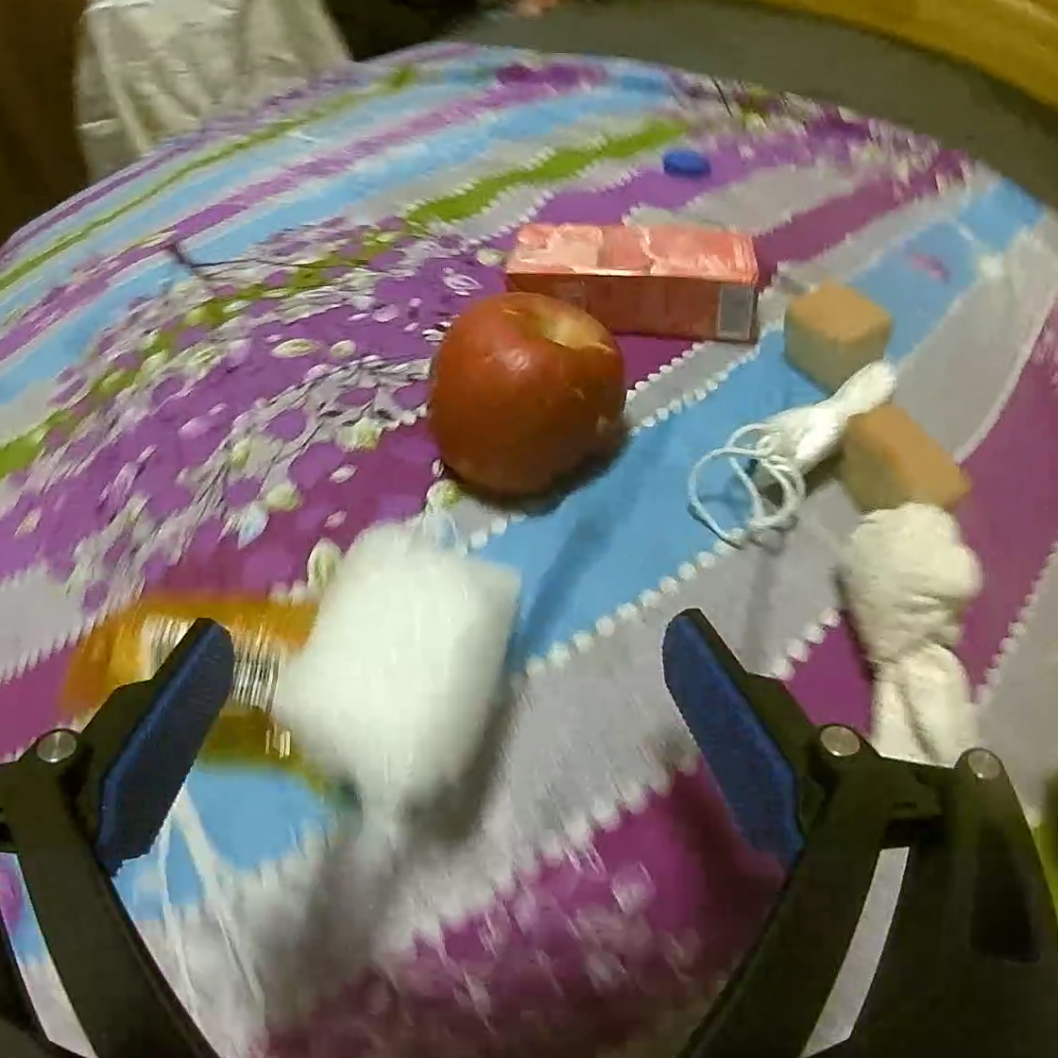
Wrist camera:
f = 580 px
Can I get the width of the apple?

Roughly 6.9 cm.

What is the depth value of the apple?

Close to 18.7 cm.

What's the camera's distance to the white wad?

13.3 cm from the camera.

